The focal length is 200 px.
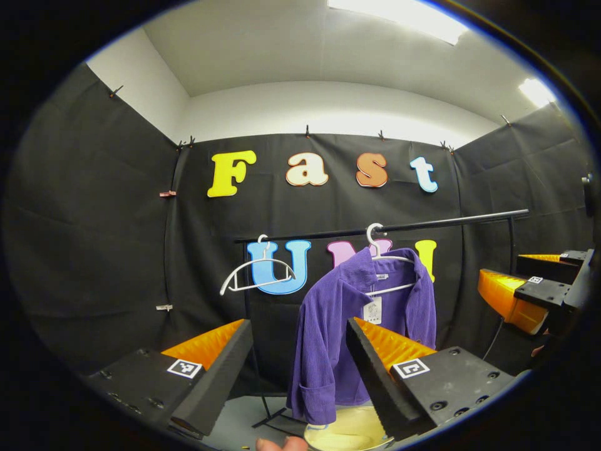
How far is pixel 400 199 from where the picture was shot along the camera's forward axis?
1.062 metres

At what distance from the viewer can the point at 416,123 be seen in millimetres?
1418

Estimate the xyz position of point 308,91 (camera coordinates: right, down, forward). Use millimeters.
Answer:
(83, -1487, 1552)

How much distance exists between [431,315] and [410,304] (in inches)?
3.94

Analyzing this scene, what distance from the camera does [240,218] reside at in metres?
1.037

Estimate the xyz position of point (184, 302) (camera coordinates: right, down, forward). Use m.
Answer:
(-0.668, 0.502, 0.932)

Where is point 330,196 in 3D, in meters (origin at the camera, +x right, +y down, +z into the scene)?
(0.165, -0.180, 1.070)

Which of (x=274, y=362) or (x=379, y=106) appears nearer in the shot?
(x=274, y=362)

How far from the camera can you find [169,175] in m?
1.014

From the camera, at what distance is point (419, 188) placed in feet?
3.505

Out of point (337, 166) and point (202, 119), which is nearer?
point (337, 166)

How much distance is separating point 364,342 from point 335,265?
880mm

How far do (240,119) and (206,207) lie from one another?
1052 millimetres

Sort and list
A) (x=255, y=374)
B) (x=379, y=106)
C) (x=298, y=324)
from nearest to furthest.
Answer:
(x=298, y=324), (x=255, y=374), (x=379, y=106)

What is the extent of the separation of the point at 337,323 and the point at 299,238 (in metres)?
0.305

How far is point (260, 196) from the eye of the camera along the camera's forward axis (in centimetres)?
106.0

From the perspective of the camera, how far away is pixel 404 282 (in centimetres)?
48.0

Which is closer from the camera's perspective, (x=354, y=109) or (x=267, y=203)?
(x=267, y=203)

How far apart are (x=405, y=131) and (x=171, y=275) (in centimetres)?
211.2

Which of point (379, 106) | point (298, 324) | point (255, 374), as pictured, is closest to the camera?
point (298, 324)

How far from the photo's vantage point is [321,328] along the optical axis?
0.400 m

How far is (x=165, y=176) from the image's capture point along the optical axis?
0.978 metres

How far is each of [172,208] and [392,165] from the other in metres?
1.372
